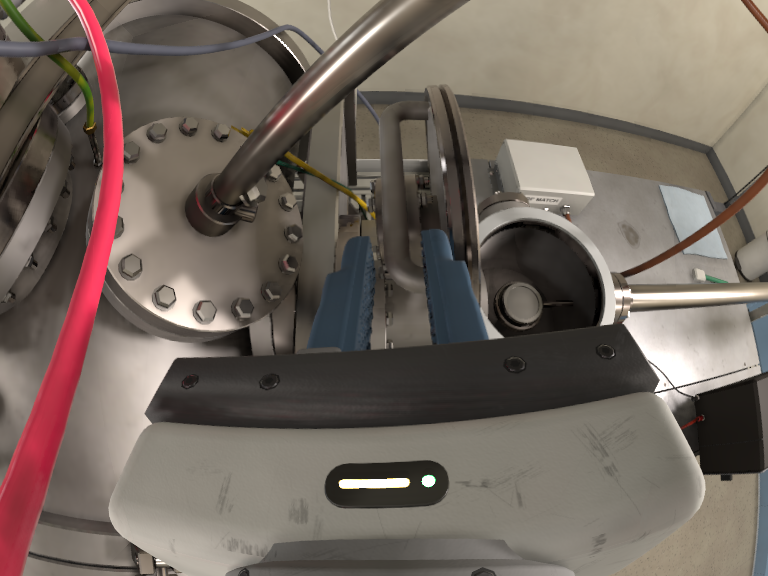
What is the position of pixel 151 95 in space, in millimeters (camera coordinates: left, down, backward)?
(224, -185, -275)

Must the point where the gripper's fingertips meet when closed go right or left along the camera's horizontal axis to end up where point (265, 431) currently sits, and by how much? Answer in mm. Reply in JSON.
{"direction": "left", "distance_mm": 28}

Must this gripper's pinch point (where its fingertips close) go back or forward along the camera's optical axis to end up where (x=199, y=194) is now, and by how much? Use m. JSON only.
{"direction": "forward", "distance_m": 0.026}

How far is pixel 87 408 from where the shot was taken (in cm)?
18.2

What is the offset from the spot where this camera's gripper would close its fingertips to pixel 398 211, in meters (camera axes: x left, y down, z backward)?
(-0.001, -0.023, -0.024)

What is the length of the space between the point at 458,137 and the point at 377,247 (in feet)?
0.287

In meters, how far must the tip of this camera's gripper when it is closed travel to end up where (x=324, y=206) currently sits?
0.189

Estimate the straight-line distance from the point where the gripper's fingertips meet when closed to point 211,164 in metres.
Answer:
0.151

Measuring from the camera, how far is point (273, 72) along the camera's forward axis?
0.413 meters

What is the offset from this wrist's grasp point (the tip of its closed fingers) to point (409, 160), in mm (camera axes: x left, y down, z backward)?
(-47, -248, -572)

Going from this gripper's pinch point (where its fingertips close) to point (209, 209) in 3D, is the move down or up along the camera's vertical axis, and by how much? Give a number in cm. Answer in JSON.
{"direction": "up", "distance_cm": 2.9}

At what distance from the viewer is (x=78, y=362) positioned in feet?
0.247

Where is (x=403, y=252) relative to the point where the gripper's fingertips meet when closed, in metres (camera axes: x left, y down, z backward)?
(-0.003, -0.002, -0.015)

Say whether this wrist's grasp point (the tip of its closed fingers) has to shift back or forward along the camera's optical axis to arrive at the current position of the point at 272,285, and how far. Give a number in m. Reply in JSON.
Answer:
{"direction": "forward", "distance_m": 0.065}

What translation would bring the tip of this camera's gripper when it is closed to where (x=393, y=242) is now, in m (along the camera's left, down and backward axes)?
(0.001, -0.007, -0.017)

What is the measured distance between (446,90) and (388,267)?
0.331ft

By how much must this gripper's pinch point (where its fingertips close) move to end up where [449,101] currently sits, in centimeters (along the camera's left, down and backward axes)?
(-2.7, -7.8, -0.6)

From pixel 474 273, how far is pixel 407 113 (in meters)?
0.123

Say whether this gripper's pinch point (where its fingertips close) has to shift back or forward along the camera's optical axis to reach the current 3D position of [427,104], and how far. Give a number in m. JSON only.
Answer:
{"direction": "forward", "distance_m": 0.056}

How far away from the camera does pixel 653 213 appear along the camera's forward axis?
710 millimetres
